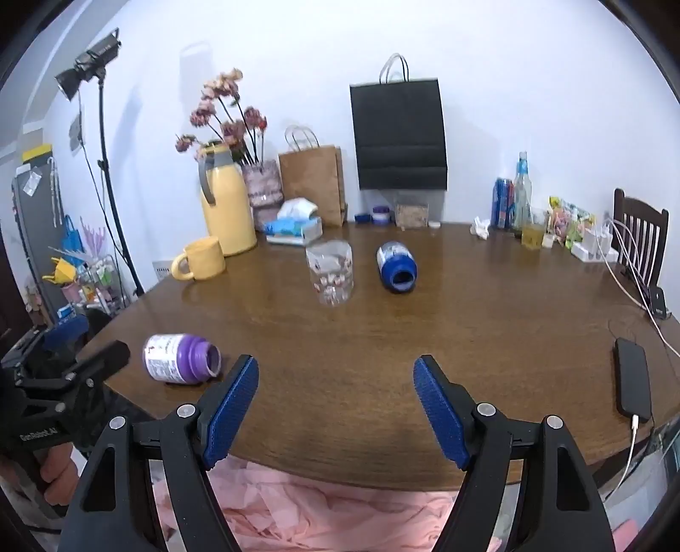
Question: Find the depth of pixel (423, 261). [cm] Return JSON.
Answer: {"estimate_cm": 53.8}

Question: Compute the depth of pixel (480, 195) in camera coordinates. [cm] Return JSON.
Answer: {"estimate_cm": 72.1}

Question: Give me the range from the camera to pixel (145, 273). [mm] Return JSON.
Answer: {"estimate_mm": 1304}

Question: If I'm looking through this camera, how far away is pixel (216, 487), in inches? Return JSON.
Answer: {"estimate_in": 9.0}

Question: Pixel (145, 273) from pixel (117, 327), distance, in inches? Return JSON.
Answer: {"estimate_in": 45.8}

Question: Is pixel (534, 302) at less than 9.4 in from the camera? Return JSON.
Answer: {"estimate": false}

